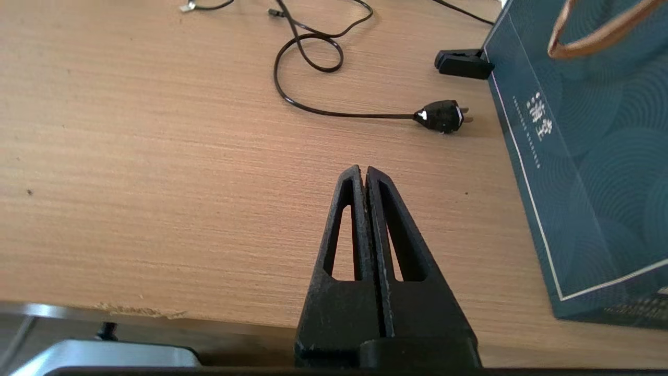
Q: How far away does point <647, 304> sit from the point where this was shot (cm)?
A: 20.8 cm
